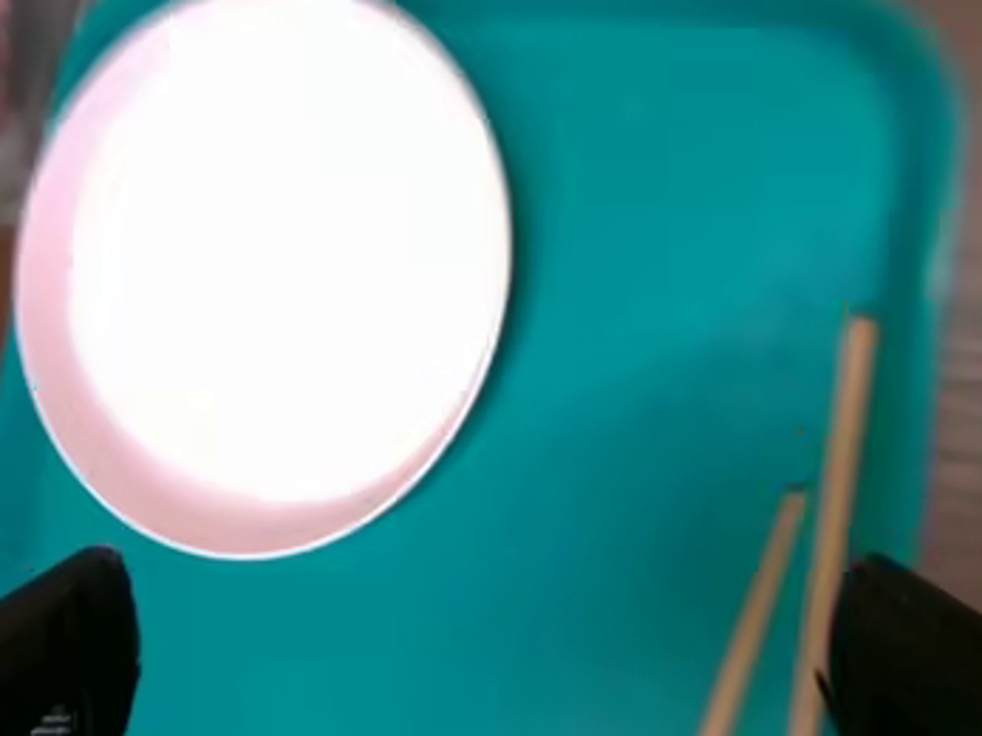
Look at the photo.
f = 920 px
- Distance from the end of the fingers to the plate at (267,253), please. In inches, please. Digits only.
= 8.7
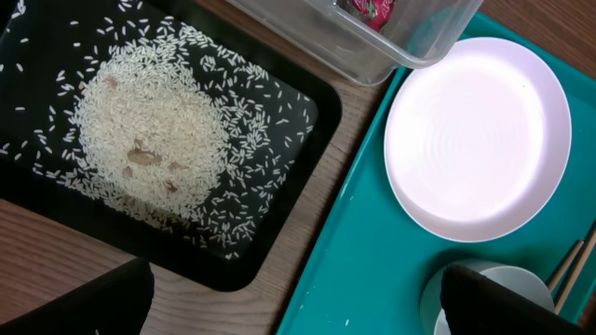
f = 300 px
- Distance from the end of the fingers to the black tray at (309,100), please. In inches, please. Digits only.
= 7.8
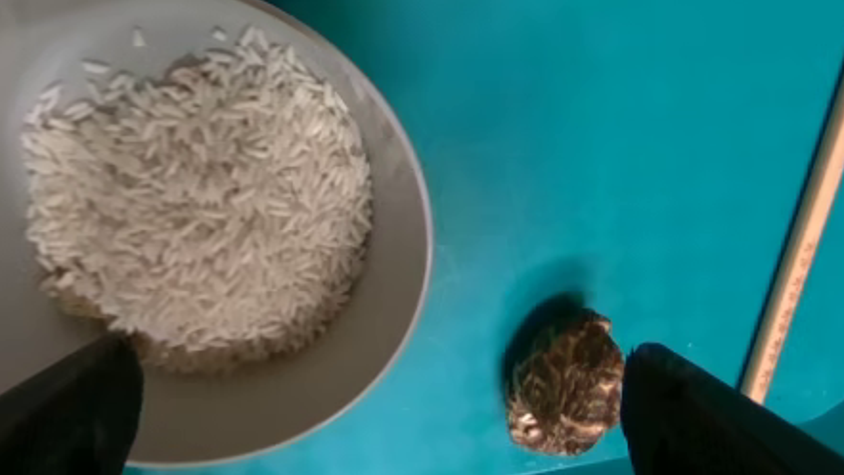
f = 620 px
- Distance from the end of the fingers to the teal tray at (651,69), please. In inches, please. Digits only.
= 5.0
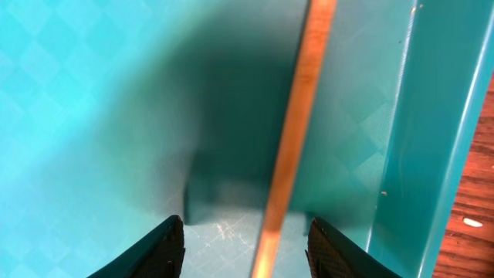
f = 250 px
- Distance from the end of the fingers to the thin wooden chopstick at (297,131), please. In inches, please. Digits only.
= 1.7
